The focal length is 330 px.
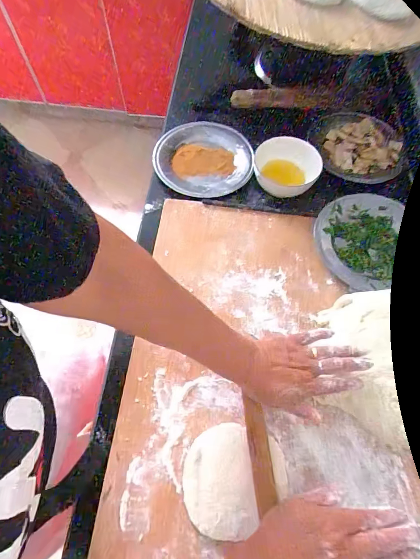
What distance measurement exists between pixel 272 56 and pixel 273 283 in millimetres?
531

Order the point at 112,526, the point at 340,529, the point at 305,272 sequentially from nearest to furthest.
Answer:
1. the point at 340,529
2. the point at 112,526
3. the point at 305,272

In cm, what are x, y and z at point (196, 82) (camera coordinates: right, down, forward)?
(-3.8, -53.8, 88.6)

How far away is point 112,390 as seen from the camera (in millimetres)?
481

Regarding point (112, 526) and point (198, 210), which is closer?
point (112, 526)

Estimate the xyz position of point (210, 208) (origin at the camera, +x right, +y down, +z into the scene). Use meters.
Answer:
(0.002, -0.136, 0.623)

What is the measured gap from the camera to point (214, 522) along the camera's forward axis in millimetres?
399

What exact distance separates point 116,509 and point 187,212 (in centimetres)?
46.9

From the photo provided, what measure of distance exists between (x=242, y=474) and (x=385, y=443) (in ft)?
0.671

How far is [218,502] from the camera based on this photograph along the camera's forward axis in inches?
16.06

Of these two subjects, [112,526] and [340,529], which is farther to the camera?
[112,526]

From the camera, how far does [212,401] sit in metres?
0.468

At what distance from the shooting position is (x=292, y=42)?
26.13 inches

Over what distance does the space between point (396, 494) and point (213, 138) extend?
70.7cm

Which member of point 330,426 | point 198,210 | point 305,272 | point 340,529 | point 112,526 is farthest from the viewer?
point 198,210

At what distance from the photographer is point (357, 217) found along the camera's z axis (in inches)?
24.35

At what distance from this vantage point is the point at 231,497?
409 mm

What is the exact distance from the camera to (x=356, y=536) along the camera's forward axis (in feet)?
1.144

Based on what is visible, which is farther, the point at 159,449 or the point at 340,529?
the point at 159,449

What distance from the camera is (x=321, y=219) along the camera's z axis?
0.604 m

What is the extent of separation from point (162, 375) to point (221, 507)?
0.183 m

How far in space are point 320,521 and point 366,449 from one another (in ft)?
0.442

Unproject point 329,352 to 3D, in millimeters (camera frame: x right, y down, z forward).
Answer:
(160, 98, 436)
